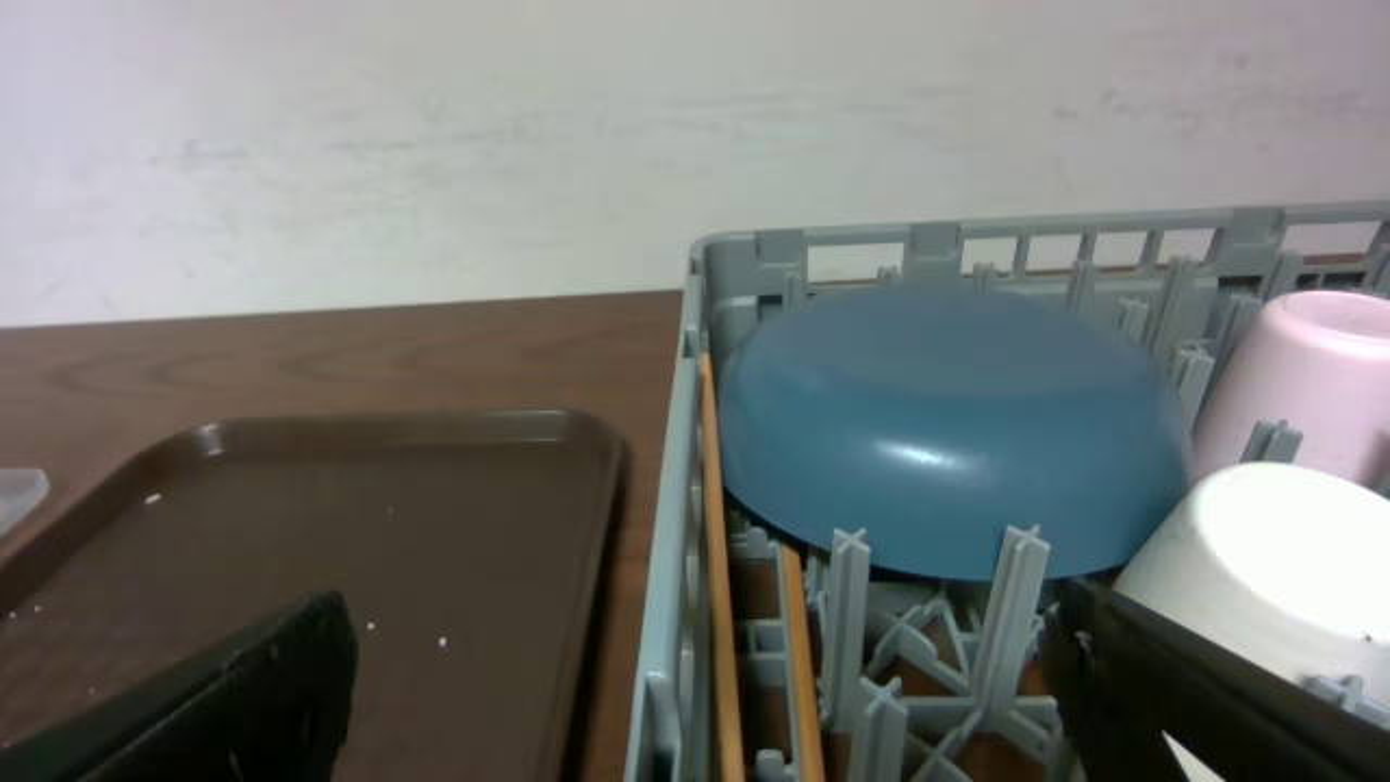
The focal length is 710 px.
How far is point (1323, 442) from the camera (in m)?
0.27
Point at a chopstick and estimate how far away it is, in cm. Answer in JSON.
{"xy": [717, 531], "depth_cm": 26.2}
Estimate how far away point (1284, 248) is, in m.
0.44
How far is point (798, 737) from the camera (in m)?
0.24
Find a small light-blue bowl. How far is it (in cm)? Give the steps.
Position in the image: (943, 415)
Endpoints: (721, 415), (1186, 452)
Size in pixels = √((1186 - 721)² + (452 - 415)²) = 466 px
Actual size ≈ 16.9 cm
Depth = focal length × actual size / size in pixels = 710 × 16.9 / 466 = 25.7 cm
